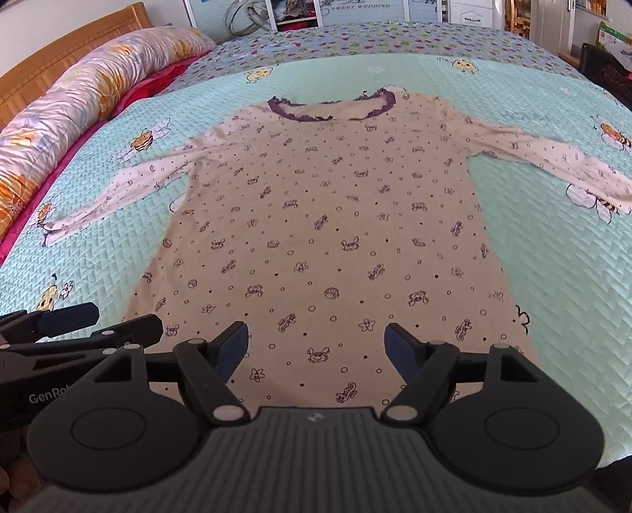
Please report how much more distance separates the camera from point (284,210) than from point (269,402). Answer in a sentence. The front-to-back separation from point (269,402) back to point (284,210) is 12.8 centimetres.
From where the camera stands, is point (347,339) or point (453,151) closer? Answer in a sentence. Of point (347,339) and point (453,151), nearest the camera position is point (347,339).
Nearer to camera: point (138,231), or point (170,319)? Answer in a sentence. Looking at point (138,231) and point (170,319), the camera sits closer to point (170,319).
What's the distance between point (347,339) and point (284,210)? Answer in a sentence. A string stretched from point (347,339) to point (284,210) would measure 16.9 centimetres.
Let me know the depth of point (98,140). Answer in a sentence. The camera depth at point (98,140) is 66.9 centimetres.
